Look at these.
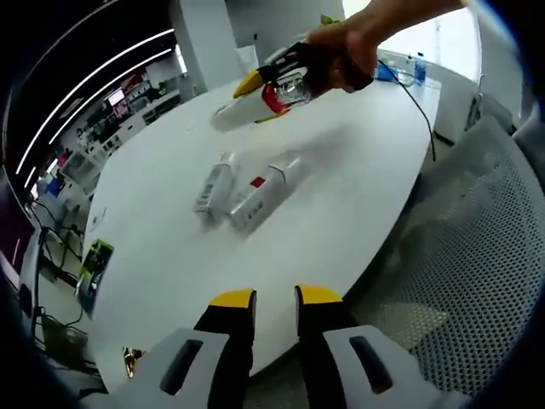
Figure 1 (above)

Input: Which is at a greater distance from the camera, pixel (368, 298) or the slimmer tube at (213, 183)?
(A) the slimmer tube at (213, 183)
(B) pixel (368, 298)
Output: A
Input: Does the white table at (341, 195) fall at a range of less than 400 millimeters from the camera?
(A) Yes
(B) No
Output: A
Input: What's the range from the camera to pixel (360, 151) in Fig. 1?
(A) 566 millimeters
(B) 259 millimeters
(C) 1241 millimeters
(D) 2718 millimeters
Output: B
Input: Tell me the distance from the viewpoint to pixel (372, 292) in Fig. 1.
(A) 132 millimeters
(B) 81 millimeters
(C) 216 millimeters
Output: A
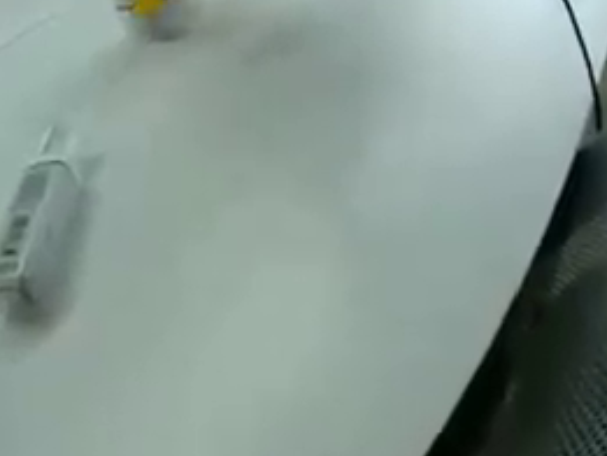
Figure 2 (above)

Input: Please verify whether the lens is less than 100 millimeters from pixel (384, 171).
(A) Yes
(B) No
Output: B
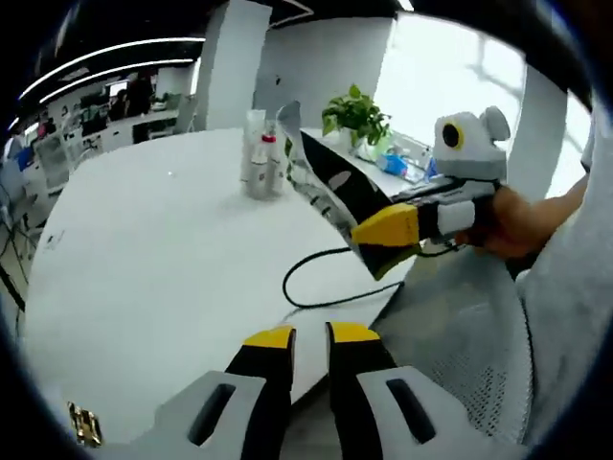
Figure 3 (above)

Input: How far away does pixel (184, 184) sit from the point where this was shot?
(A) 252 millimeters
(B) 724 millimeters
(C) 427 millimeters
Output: C
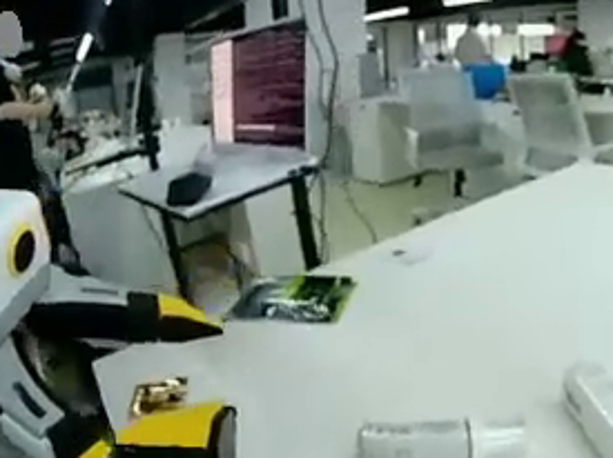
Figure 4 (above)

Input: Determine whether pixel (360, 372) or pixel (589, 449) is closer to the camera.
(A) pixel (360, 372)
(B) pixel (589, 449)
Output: B
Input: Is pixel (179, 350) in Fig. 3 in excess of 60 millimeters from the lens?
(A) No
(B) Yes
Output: B
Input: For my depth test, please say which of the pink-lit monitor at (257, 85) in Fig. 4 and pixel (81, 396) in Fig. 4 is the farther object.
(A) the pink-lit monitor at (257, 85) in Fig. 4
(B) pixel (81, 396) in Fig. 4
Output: B
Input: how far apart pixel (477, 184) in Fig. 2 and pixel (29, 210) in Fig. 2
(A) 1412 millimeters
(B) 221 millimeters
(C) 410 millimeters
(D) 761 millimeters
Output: B
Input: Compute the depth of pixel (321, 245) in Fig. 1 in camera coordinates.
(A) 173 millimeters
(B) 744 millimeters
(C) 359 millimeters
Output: A
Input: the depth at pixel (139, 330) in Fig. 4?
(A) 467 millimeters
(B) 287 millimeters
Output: B
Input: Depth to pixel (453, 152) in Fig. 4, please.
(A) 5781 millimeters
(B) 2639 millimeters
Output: B
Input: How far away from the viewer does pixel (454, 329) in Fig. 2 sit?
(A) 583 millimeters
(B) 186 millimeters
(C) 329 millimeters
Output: B
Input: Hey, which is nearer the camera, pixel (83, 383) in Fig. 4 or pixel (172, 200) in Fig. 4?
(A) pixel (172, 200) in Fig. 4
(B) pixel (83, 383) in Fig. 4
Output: A
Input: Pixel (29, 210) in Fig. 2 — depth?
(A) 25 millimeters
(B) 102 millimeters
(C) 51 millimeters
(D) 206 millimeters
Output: D
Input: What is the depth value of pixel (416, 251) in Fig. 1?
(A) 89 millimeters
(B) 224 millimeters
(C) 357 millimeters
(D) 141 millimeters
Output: D
